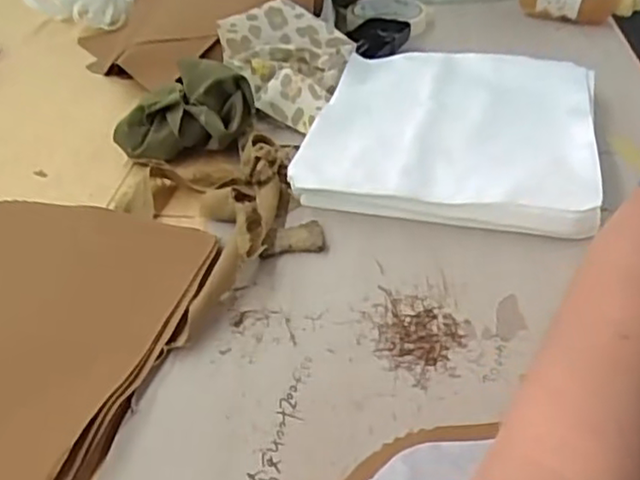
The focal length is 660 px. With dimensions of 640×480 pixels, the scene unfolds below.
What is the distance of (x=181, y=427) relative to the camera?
34.1 centimetres

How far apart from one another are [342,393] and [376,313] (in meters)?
0.063

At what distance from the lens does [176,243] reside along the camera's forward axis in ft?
1.485

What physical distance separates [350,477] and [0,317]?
26.8 cm

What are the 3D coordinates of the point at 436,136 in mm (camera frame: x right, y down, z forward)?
(91, -80, 508)

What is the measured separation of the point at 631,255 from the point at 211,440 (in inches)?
8.68

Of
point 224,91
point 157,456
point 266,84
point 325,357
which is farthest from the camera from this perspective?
point 266,84

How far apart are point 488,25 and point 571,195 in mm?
425

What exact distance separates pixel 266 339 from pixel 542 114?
300 mm

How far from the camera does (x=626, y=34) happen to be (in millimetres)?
751

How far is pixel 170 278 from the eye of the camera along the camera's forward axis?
0.425 metres

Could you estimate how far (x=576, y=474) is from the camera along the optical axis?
0.195 m

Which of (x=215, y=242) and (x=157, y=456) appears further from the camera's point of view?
(x=215, y=242)

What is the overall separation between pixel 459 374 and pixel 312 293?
103 mm

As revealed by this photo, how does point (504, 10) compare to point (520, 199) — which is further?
point (504, 10)

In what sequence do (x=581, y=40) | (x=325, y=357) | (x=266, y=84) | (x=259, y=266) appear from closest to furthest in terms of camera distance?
(x=325, y=357) < (x=259, y=266) < (x=266, y=84) < (x=581, y=40)

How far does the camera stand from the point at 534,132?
0.507 metres

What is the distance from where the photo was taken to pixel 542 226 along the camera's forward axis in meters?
0.439

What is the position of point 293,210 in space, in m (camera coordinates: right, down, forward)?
(-0.020, -0.023, 0.497)

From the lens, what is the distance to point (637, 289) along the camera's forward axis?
26.6 centimetres

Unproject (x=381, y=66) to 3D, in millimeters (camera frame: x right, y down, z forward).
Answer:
(57, -161, 603)

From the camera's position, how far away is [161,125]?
0.522m

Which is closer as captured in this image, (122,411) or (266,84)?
(122,411)
